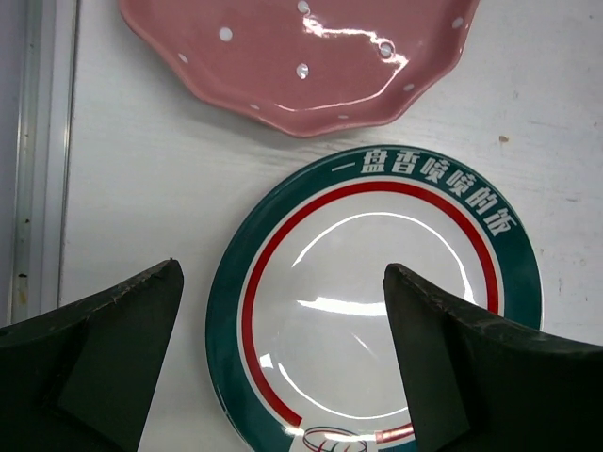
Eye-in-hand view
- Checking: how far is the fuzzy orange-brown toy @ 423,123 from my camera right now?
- Not visible.
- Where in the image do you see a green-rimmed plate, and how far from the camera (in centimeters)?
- 377,312, 22 cm
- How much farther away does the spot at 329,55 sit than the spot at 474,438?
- 13 cm.
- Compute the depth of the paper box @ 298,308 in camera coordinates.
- No paper box in view.
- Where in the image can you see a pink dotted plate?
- 301,56
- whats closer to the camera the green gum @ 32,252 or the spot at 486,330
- Not found.
